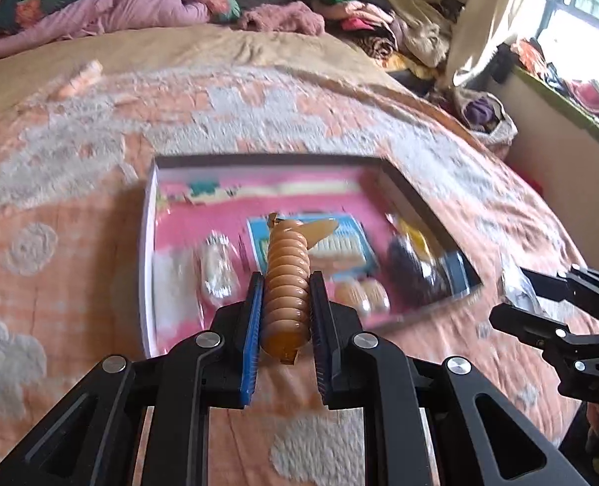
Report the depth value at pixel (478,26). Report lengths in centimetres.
Looks like 122.0 cm.
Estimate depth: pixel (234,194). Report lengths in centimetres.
Roughly 34.1 cm.
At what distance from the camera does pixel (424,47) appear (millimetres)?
1371 mm.
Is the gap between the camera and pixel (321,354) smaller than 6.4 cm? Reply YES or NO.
NO.
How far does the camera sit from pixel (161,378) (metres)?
It's 0.065 m away.
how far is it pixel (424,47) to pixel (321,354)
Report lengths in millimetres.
Roughly 1848 mm in a straight line.
